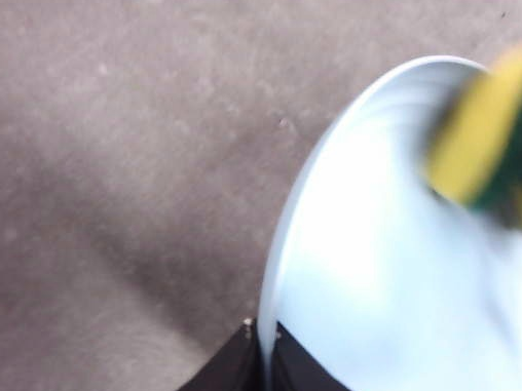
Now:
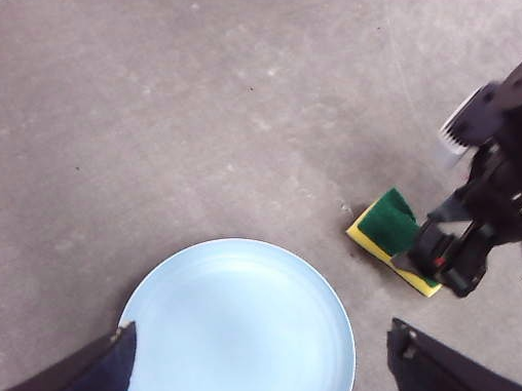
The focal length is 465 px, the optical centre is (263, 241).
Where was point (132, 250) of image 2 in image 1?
out of view
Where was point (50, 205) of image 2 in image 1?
out of view
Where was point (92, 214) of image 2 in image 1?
out of view
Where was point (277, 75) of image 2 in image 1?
out of view
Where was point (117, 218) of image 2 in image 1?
out of view
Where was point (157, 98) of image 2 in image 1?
out of view
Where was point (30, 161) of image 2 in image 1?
out of view
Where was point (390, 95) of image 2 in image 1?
out of view
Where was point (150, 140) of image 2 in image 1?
out of view
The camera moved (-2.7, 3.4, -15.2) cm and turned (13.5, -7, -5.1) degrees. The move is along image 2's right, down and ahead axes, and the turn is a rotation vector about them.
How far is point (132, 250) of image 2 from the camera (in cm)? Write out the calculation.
Same point in image 1: out of view, so can't triangulate
Depth by eye ≈ 45.1 cm
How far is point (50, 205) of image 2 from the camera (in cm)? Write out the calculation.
Same point in image 1: out of view, so can't triangulate
Depth by eye ≈ 46.4 cm
